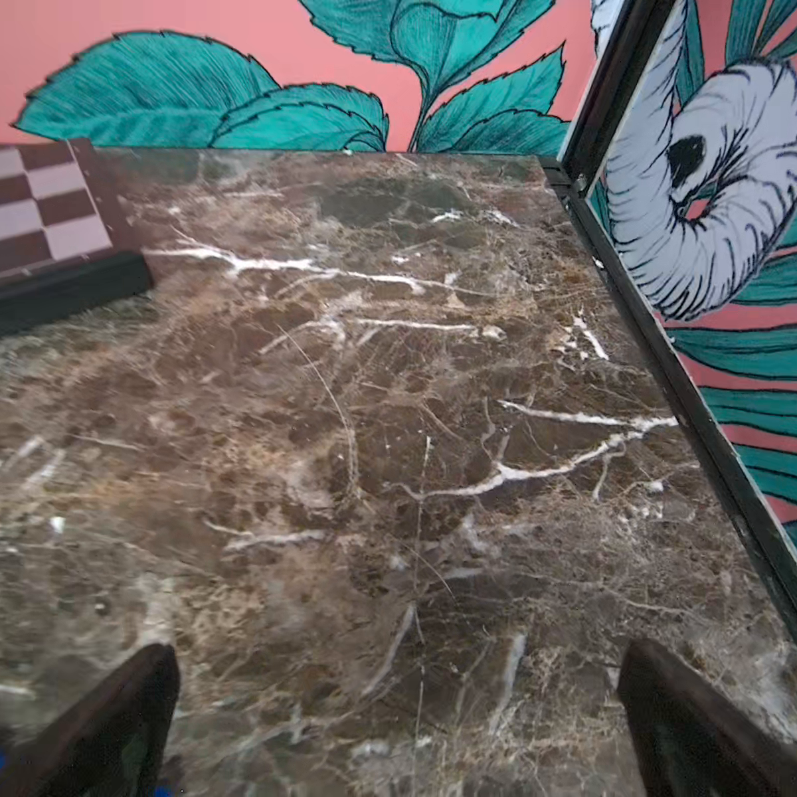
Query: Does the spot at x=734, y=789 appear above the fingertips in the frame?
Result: no
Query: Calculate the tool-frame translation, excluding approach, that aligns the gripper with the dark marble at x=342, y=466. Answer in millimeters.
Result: 30 left, 52 down
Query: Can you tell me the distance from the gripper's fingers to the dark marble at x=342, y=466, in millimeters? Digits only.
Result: 161
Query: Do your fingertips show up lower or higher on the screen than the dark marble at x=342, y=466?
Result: lower
